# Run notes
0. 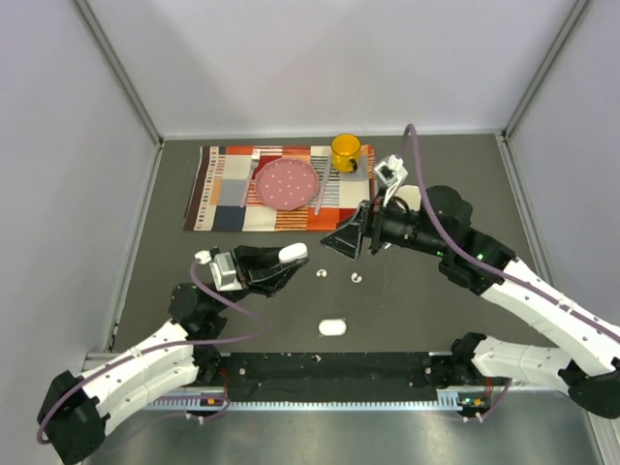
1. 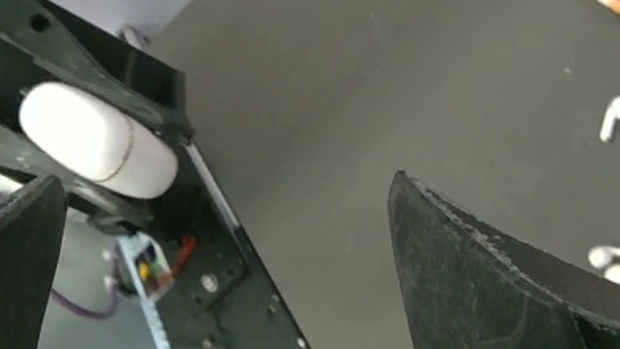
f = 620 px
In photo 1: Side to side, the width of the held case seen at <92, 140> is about 2.3 cm.
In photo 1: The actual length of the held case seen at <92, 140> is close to 5.6 cm.
